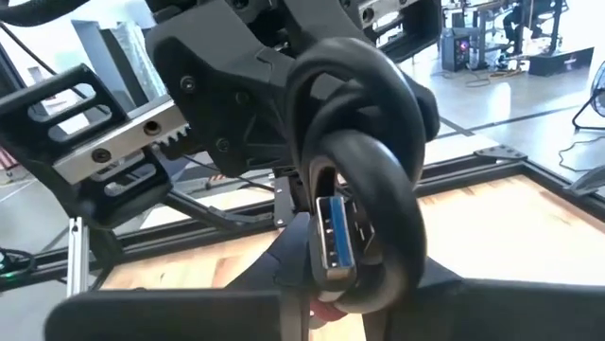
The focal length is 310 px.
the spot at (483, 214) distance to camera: 0.449 m
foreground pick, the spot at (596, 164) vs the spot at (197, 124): The spot at (197, 124)
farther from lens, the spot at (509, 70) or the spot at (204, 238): The spot at (509, 70)
